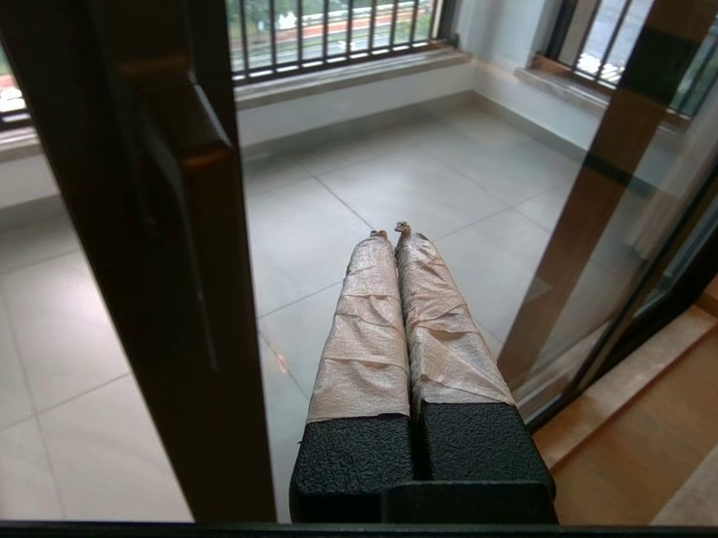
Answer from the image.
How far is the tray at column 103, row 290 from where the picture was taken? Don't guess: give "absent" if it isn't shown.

absent

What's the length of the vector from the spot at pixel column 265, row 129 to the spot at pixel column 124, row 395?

about 1.22 metres

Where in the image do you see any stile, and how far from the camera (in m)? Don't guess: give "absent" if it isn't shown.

column 155, row 261, 0.25 metres

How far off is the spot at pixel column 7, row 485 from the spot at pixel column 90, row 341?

about 0.42 metres

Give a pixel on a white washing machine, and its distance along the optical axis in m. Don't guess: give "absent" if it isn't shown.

absent

